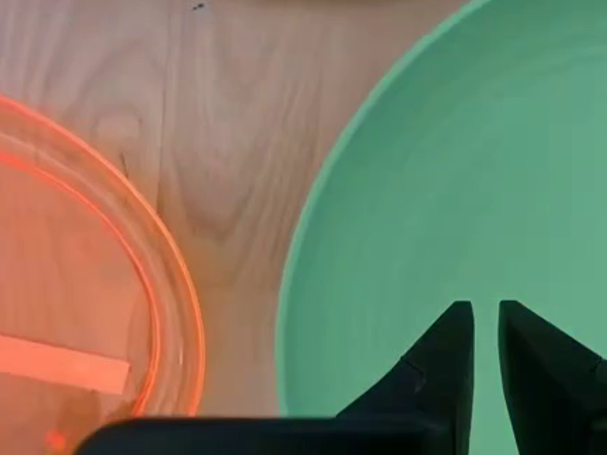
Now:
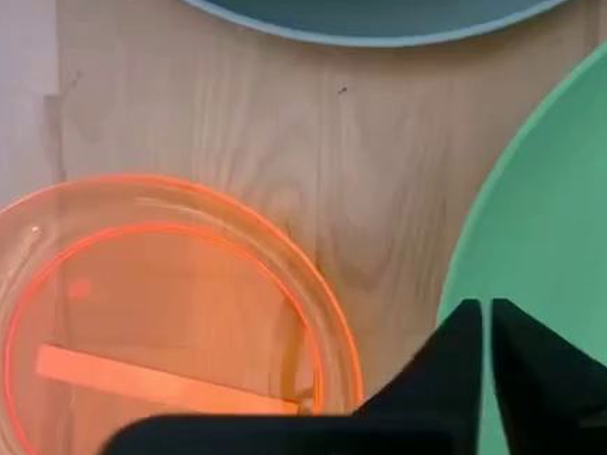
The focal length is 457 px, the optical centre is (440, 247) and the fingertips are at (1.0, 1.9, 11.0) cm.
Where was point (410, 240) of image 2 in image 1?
[272, 186]
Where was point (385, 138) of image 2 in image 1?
[248, 69]
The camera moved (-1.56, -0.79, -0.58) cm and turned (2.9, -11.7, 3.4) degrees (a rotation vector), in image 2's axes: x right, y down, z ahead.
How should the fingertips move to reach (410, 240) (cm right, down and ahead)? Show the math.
Match in image 1: (272, 186)
Lens distortion: small
Without the rotation = (272, 186) rotated by (-2.9, 11.7, -3.4) degrees = (370, 219)
Shift in x = 370 - 410 = -40 px
Pixels from centre = 370 - 440 = -70 px
Depth = (focal length × move right - pixels from centre × move ahead) / shift = (457 × (-1.56) - (-70) × (-0.58)) / (-40) = (-712.92 - 40.6) / (-40) = -753.52 / (-40) = 18.8 cm
Right of the camera = (x - centre x) × depth / focal length = (410 - 440) × 18.8 / 457 = -1.2 cm
Down from the camera = (y - centre y) × depth / focal length = (240 - 247) × 18.8 / 457 = -0.3 cm
Offset = (right, down, depth) - fingertips = (-1.2, -0.3, 18.8) - (1.0, 1.9, 11.0) = (-2.2, -2.2, 7.8) cm
Between the fingers? no
